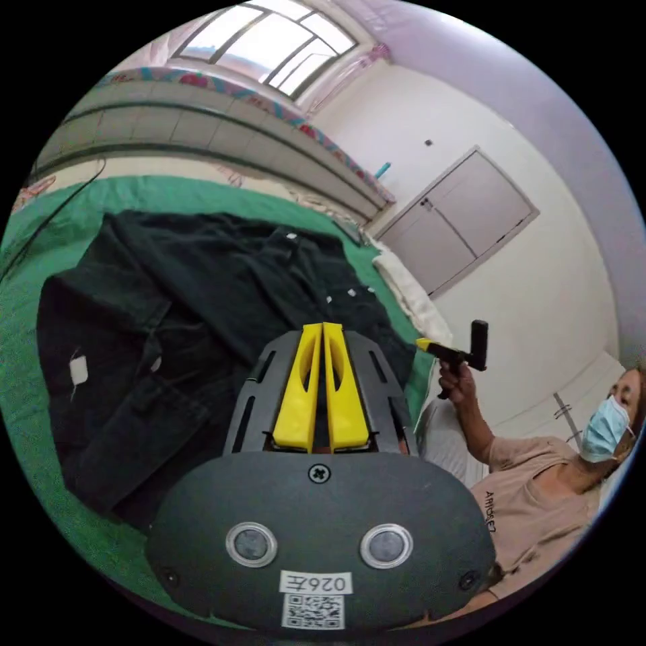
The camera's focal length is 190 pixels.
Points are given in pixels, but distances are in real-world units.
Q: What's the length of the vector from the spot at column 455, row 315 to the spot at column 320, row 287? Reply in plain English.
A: Straight-line distance, the spot at column 455, row 315 to the spot at column 320, row 287: 98.4 inches.
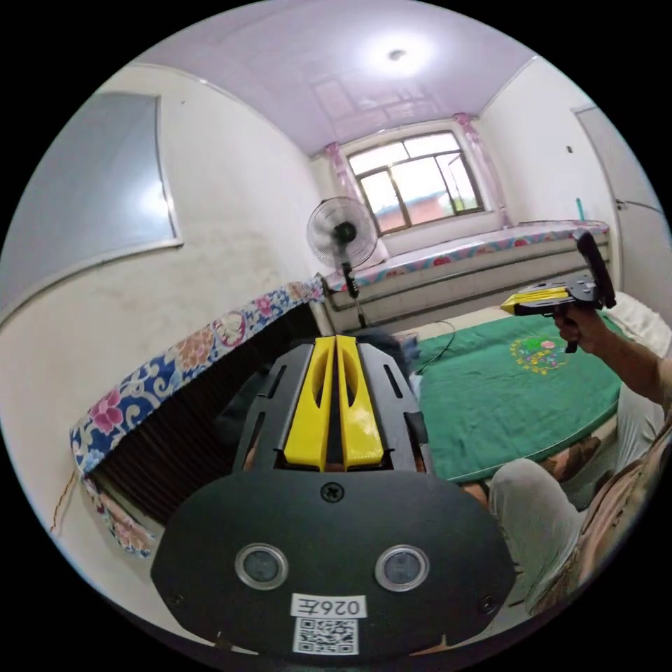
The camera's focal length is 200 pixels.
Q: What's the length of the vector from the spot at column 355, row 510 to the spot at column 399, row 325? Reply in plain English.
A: Straight-line distance, the spot at column 355, row 510 to the spot at column 399, row 325: 77.7 inches.
